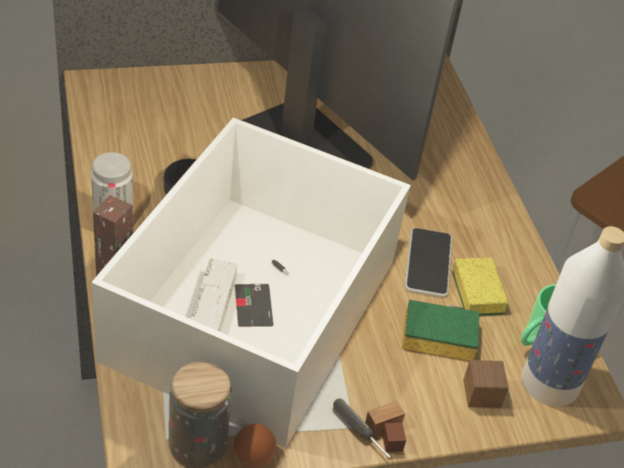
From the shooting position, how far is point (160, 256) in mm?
1585

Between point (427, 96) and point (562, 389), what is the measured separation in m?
0.465

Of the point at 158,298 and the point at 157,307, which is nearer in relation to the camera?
the point at 157,307

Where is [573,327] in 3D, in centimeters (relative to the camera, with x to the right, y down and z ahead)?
(35.1, 12.5, 144.3)

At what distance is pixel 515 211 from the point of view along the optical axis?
1.849m

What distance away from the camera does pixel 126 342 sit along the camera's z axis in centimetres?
146.6

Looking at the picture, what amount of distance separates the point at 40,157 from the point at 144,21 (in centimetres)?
135.7

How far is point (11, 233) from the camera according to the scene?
2976mm

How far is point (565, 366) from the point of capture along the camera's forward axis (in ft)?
4.910

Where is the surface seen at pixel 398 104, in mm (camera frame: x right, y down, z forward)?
(131, -198, 1635)

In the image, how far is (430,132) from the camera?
1978 millimetres

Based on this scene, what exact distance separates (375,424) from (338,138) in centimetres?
62.4

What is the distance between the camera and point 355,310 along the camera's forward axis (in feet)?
5.155

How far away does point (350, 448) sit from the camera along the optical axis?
4.835ft

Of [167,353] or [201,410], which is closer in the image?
[201,410]

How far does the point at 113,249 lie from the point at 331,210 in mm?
371

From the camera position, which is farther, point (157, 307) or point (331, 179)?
point (331, 179)
